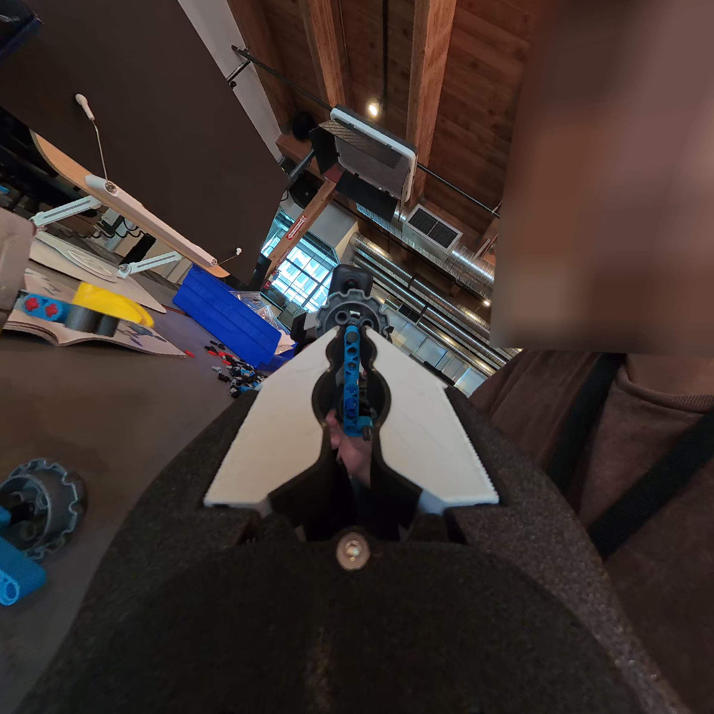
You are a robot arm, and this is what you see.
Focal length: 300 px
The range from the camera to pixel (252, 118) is 4.28 metres.
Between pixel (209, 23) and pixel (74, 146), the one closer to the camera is pixel (74, 146).
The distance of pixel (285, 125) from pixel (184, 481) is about 6.00 metres.
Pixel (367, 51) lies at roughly 3.07 metres from the camera.
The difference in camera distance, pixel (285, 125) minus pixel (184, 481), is 4.63 metres.
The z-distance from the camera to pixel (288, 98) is 4.33 metres.
